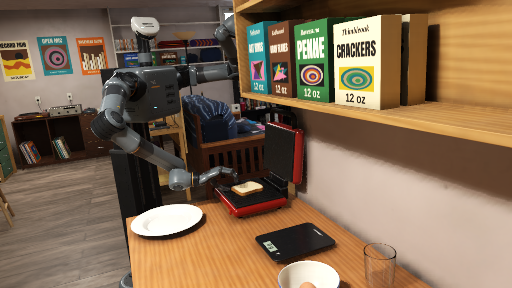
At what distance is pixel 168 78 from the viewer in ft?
5.481

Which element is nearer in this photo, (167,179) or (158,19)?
(167,179)

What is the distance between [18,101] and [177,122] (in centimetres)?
352.0

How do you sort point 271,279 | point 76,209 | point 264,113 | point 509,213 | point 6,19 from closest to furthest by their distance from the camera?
1. point 509,213
2. point 271,279
3. point 76,209
4. point 6,19
5. point 264,113

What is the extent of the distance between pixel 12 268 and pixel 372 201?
8.859 feet

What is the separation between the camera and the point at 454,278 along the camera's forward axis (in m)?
0.822

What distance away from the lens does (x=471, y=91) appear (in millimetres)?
701

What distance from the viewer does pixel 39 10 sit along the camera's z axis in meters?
5.378

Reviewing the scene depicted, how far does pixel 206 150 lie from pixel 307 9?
7.717ft

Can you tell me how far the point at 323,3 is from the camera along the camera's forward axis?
1116mm

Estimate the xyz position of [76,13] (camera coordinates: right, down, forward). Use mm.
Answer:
(-2891, -2102, 5572)

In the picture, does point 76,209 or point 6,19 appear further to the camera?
point 6,19

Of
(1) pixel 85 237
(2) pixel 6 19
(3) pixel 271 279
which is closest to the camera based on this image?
(3) pixel 271 279

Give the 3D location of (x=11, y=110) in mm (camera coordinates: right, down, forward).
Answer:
(-3875, -531, 5483)

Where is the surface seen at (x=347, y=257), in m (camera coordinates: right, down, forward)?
(0.273, 0.338, 1.031)

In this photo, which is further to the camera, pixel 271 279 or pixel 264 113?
pixel 264 113

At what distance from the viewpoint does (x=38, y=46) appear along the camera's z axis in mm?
5459

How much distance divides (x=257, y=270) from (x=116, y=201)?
3076 millimetres

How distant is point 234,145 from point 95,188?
1.893 m

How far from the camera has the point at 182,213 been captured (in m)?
1.407

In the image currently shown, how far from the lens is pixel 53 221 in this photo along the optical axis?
3299 millimetres

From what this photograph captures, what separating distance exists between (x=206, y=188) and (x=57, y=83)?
3.788m

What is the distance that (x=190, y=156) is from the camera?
4.030 meters
